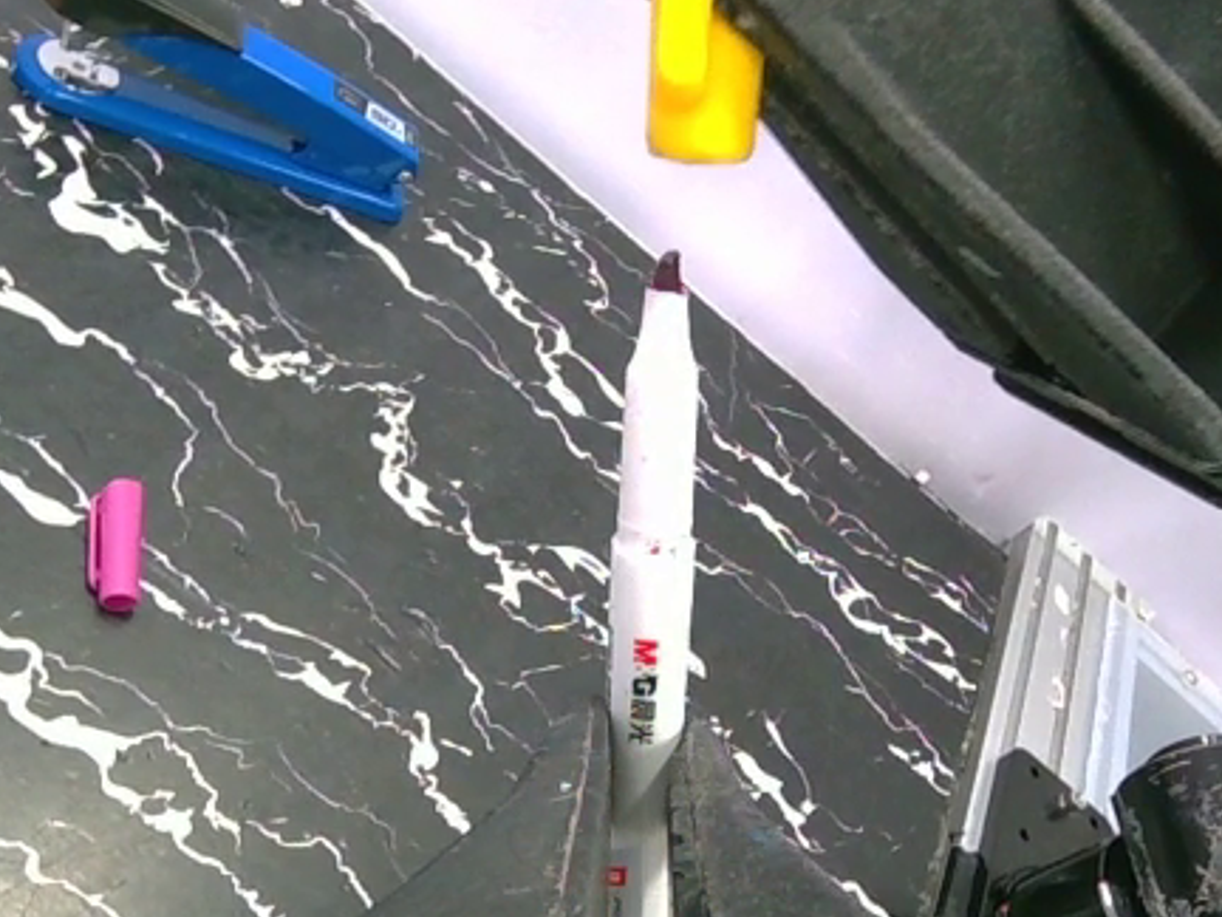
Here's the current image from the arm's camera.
In the picture, is moving to the blue stapler @ 312,134 from the centre a move towards or away from the left edge?
Answer:
Towards.
Would shifting the small magenta cap @ 117,513 a little to the left in the picture bring it closer to the blue stapler @ 312,134 there?
Answer:
No.
The small magenta cap @ 117,513 should sit in the middle of the final image. Adding canvas is not allowed, only trimming: which side, right or left?
Answer:
Right.
